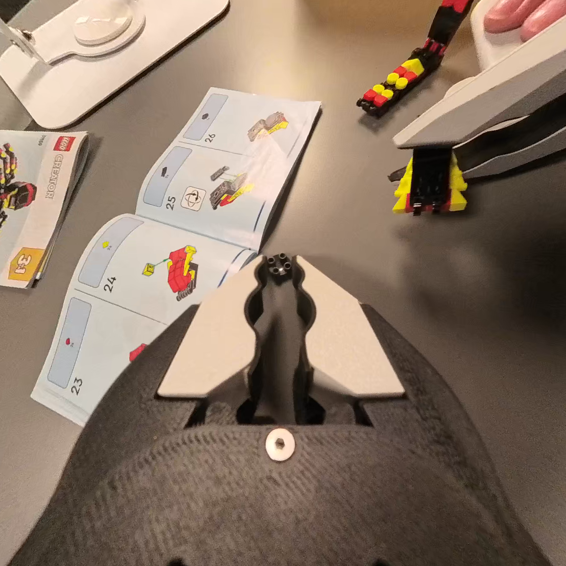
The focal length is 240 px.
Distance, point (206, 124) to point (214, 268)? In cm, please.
I get 14 cm.
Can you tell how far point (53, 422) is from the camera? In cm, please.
I'd say 14 cm.
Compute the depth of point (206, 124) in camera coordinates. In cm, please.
Around 20 cm.
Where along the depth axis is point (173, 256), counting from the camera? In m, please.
Roughly 0.15 m from the viewpoint.
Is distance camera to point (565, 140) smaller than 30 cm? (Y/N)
Y
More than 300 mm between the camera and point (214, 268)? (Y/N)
N
